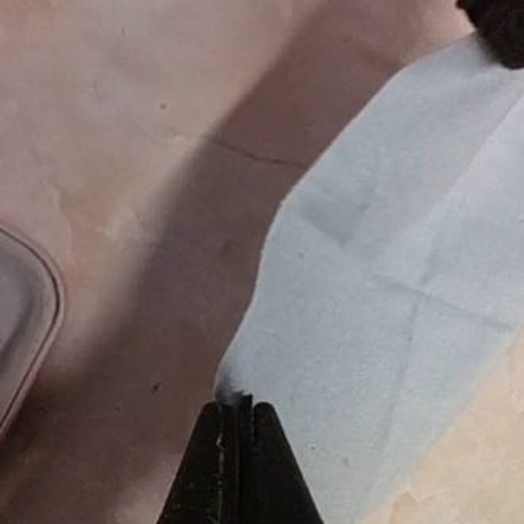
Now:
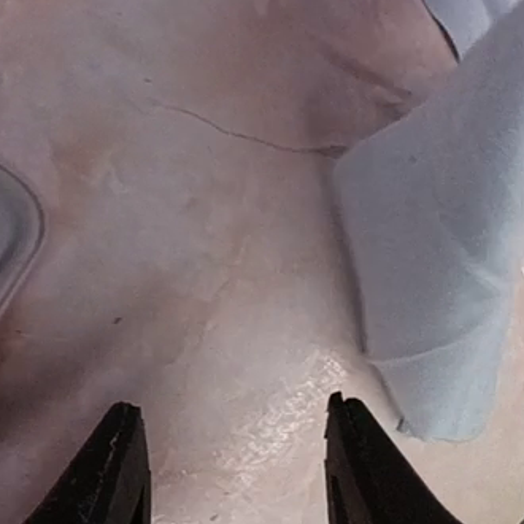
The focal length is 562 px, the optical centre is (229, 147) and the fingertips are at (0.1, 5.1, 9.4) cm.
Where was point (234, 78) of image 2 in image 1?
[261, 95]
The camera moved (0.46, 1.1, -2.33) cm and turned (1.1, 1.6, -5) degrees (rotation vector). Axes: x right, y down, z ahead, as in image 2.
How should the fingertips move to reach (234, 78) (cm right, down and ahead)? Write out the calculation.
Match in image 1: (261, 95)
Lens distortion: small
Corrected for the turn = (261, 95) rotated by (-1.1, -1.6, 5) degrees = (249, 108)
Disparity in y = 108 - 78 = 30 px
Pixels from centre = 108 - 147 = -39 px
Depth = (focal length * move down - pixels from centre * move ahead) / disparity = (562 * 1.1 - (-39) * (-2.33)) / 30 = (618.2 - 90.87) / 30 = 527.33 / 30 = 17.6 cm
Right of the camera = (x - centre x) * depth / focal length = (234 - 229) * 17.6 / 562 = 0.2 cm
Down from the camera = (y - centre y) * depth / focal length = (78 - 147) * 17.6 / 562 = -2.2 cm
Offset = (right, down, depth) - fingertips = (0.2, -2.2, 17.6) - (0.1, 5.1, 9.4) = (0.1, -7.3, 8.2) cm
Would closing now pinch that exact spot? no
